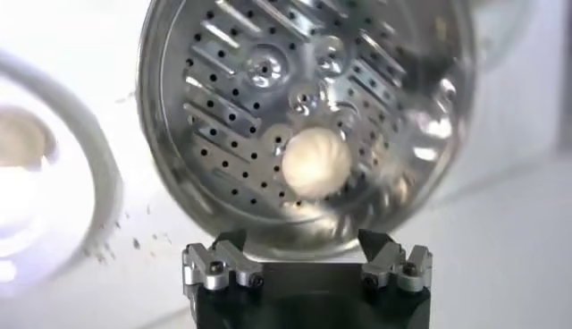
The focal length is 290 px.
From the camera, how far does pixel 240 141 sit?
311 mm

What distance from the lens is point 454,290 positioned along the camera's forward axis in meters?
0.43

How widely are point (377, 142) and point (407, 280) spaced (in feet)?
0.74

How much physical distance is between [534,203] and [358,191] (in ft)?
1.22

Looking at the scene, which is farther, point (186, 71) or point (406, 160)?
point (406, 160)

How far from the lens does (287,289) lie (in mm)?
145

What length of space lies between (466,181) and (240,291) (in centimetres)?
60.3

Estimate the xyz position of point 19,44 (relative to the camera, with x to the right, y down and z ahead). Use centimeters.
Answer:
(-32.2, -14.5, 34.8)

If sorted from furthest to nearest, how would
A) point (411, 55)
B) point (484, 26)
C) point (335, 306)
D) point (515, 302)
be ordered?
point (484, 26)
point (515, 302)
point (411, 55)
point (335, 306)

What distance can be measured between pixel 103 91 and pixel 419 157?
0.41 m

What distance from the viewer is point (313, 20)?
0.974ft

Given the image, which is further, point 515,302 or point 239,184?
point 515,302

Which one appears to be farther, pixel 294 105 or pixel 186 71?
pixel 294 105

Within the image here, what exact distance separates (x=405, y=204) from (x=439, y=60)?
0.501 feet

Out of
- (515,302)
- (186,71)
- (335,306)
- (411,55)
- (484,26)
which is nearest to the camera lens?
(335,306)

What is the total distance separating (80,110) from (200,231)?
24.4cm

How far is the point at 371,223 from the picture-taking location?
1.016 feet

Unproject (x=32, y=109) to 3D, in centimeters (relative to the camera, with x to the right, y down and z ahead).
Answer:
(-31.4, -6.9, 35.4)

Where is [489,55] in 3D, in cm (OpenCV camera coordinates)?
(38.1, -20.9, 55.3)

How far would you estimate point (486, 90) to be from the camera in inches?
22.67

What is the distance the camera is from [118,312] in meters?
0.48

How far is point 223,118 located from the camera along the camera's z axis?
0.30 metres

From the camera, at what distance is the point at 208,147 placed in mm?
302
